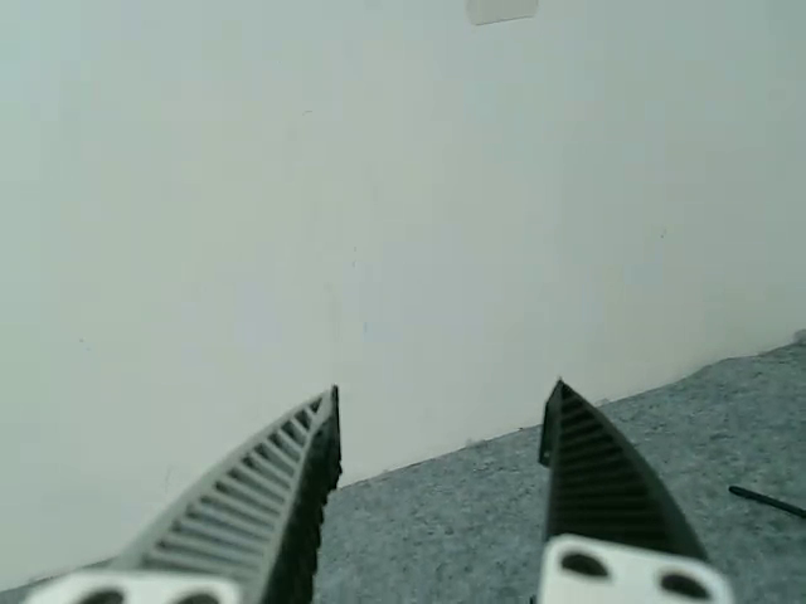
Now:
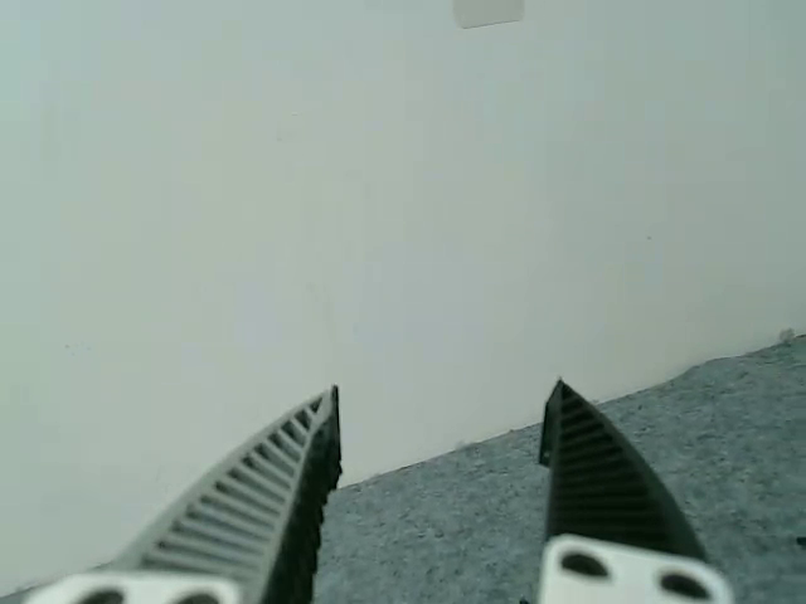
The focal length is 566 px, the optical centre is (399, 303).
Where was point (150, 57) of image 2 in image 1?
[163, 52]
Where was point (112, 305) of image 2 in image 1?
[124, 300]
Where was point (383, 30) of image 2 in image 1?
[395, 26]
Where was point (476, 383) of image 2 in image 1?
[486, 380]
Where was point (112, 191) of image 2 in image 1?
[125, 187]
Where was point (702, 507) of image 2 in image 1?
[714, 507]
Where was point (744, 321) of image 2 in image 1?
[758, 320]
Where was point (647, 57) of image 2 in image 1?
[662, 53]
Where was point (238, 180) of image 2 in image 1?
[250, 176]
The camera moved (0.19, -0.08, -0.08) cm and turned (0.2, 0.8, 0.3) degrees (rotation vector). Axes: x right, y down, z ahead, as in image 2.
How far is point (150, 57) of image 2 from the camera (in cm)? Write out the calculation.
Same point in image 1: (163, 52)
Lens distortion: small
Without the rotation = (163, 52) rotated by (-0.2, -0.8, -0.3) degrees = (153, 54)
Parallax in x = 153 - 150 = 3 px, too small to triangulate
Estimated depth ≈ 41.2 cm
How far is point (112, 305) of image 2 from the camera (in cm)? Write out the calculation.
Same point in image 1: (124, 300)
Lens distortion: small
Without the rotation = (124, 300) rotated by (-0.2, -0.8, -0.3) degrees = (114, 303)
Parallax in x = 114 - 112 = 2 px, too small to triangulate
Estimated depth ≈ 43.8 cm
